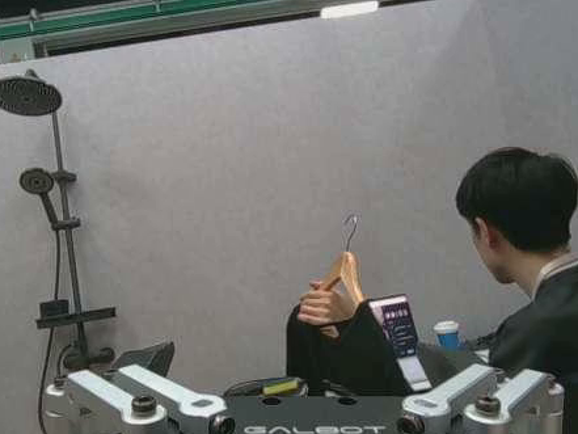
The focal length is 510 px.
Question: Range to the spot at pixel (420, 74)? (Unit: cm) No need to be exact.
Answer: 212 centimetres

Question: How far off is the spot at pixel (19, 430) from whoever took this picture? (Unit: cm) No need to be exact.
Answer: 185 centimetres

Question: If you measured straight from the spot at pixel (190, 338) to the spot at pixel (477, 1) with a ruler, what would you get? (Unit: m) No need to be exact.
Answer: 1.79 metres

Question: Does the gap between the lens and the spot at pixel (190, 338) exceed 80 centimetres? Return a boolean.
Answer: True

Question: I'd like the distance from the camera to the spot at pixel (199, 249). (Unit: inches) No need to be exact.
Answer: 78 inches

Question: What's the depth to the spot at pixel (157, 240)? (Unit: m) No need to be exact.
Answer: 1.98 metres

